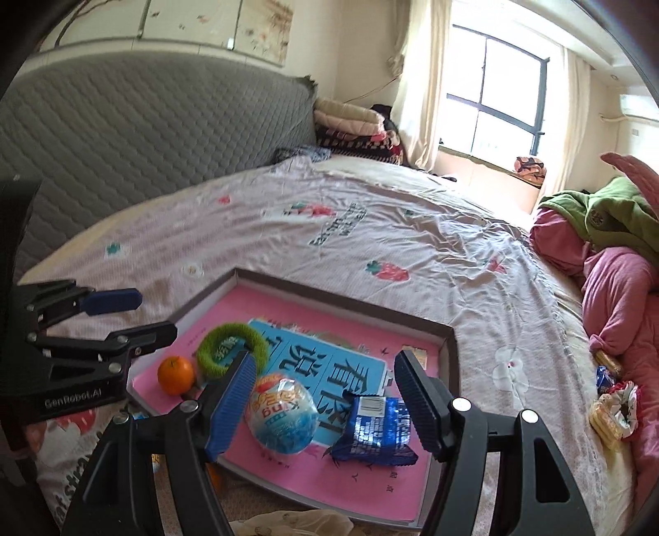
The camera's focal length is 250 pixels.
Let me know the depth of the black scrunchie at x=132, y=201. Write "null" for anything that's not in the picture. null
Along the viewing direction, how far away is the spot at x=336, y=425? 19.8 cm
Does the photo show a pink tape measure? No
Could you estimate how far the spot at x=517, y=320 is from the camera? 33.8 cm
Find a grey headboard and give the pixel. Write "null" for anything that's not in the picture. x=144, y=123
